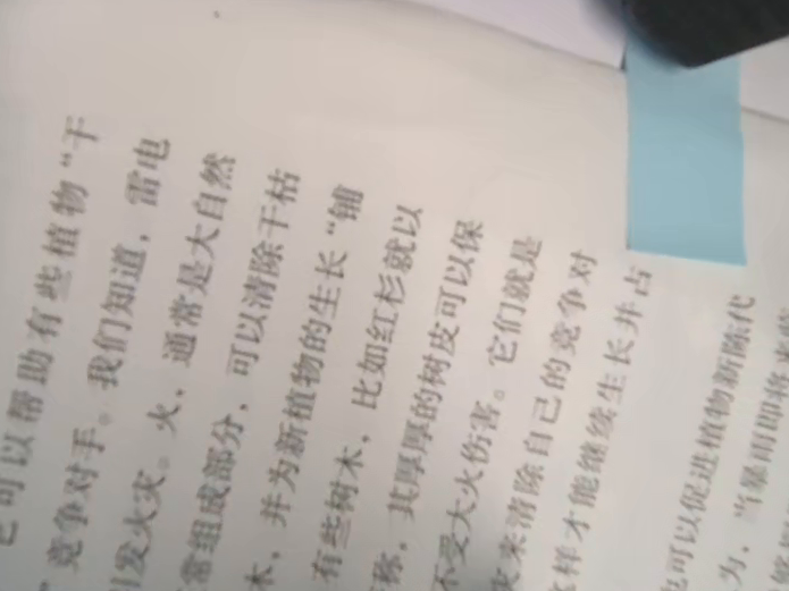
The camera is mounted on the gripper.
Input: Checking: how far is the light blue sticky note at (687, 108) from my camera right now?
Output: 11 cm, roughly.
